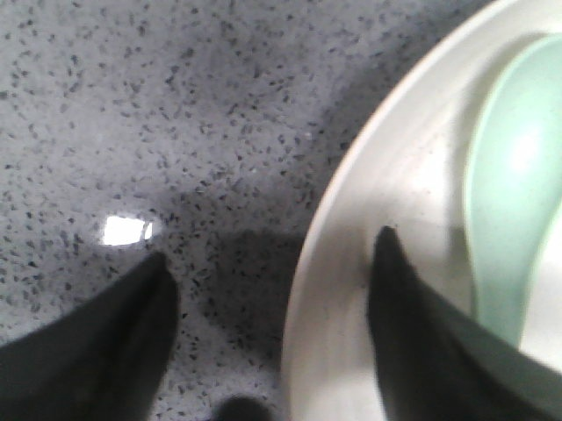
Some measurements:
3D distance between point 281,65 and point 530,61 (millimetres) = 68
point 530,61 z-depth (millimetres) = 114
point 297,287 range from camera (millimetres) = 114
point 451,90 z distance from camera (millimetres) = 116
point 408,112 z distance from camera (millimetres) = 112
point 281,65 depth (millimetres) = 133
